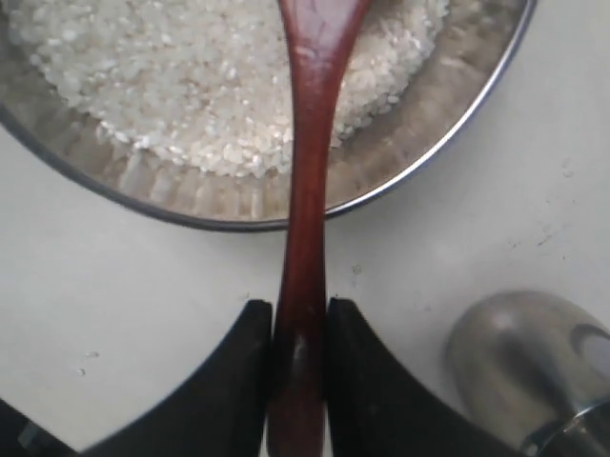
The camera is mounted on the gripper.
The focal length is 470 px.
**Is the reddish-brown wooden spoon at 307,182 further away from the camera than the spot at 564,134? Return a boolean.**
false

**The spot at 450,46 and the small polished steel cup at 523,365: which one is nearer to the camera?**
Of the spot at 450,46 and the small polished steel cup at 523,365, the lower depth value goes to the spot at 450,46.

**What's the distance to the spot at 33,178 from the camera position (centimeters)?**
The spot at 33,178 lies at roughly 17.5 cm from the camera.

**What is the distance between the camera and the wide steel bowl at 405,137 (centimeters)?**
Relative to the camera, the wide steel bowl at 405,137 sits at a depth of 14.1 cm.

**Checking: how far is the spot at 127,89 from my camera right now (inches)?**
The spot at 127,89 has a depth from the camera of 5.1 in.

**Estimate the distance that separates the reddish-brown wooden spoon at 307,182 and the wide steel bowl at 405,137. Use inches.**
The Euclidean distance from the reddish-brown wooden spoon at 307,182 to the wide steel bowl at 405,137 measures 2.1 in.

